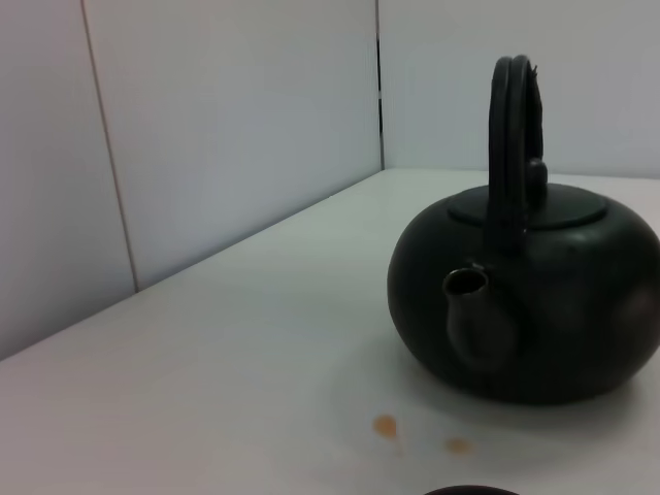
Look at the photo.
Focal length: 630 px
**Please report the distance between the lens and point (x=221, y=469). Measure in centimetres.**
27.8

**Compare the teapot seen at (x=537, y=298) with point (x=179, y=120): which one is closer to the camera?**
teapot seen at (x=537, y=298)

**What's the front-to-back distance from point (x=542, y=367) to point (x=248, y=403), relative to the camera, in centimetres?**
5.2

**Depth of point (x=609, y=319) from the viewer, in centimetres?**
26.8

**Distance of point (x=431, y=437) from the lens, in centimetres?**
28.6

